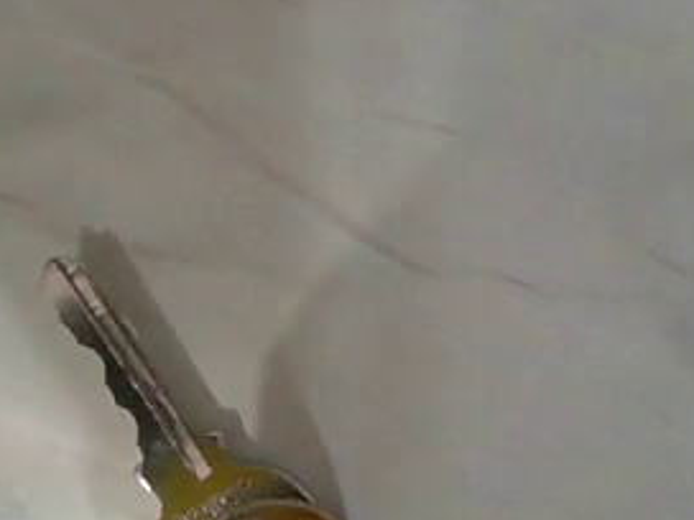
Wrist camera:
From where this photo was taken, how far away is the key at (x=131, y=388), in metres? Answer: 0.093 m.
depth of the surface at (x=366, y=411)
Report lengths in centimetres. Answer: 9.1 cm.
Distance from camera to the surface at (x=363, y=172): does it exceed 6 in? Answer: No.
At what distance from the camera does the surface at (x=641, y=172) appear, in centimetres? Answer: 8.3 cm.
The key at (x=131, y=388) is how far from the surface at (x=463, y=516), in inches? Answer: 1.3 in.
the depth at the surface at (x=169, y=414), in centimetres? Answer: 9.2 cm.
